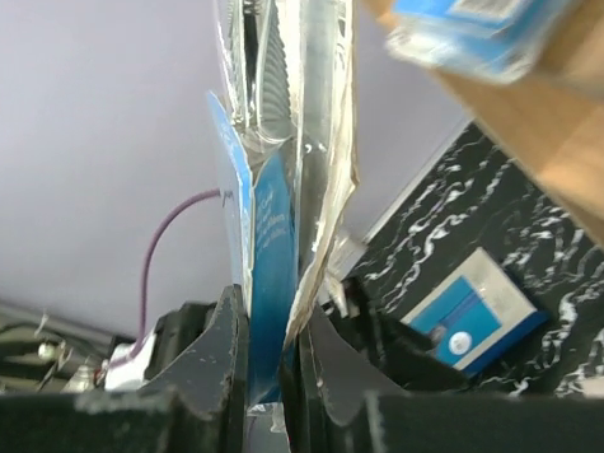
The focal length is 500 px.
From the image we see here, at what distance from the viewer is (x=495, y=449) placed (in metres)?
0.03

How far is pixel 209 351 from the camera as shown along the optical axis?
9.2 centimetres

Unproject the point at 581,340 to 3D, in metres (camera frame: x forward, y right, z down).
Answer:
(0.550, 0.306, 0.125)

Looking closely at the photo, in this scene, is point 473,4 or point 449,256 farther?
point 449,256

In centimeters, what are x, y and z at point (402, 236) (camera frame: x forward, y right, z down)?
(80.0, 15.9, 1.5)

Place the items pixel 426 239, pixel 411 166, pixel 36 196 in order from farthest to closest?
pixel 411 166
pixel 426 239
pixel 36 196

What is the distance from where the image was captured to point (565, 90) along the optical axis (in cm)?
38.3

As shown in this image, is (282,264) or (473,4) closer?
(282,264)

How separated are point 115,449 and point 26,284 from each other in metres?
0.82

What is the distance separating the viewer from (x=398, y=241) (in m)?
0.80

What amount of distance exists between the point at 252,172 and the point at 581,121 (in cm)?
39.1

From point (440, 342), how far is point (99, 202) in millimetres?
513

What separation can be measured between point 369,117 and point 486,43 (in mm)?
582

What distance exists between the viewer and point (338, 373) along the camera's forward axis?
81mm

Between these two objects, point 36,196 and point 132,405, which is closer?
point 132,405

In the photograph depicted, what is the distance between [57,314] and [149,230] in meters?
0.21

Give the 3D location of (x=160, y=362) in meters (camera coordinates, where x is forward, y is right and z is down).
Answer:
(0.480, -0.138, 0.133)

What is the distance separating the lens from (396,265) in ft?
2.58

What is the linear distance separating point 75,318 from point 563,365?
70.7 cm

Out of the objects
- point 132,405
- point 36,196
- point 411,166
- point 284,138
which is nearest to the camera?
point 132,405

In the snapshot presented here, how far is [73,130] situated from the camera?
65.4 cm

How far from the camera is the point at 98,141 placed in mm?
674

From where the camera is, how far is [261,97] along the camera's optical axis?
10.8 centimetres
